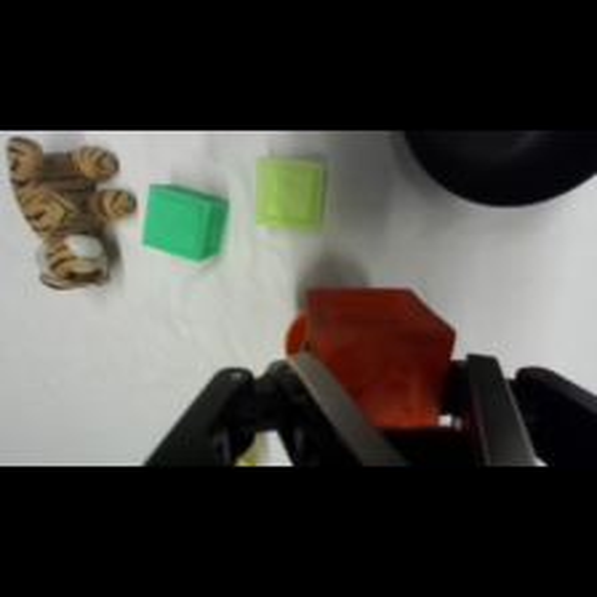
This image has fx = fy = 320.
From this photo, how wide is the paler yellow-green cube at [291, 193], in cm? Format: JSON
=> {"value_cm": 5.6}
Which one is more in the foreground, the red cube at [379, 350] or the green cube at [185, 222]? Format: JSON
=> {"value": "red cube"}
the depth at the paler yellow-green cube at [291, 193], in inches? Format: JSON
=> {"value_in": 10.6}
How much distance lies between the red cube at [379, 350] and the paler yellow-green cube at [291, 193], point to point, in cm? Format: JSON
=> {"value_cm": 18.9}
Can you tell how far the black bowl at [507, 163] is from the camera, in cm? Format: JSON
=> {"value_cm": 28.4}
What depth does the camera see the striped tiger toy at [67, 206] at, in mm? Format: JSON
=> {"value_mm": 267}
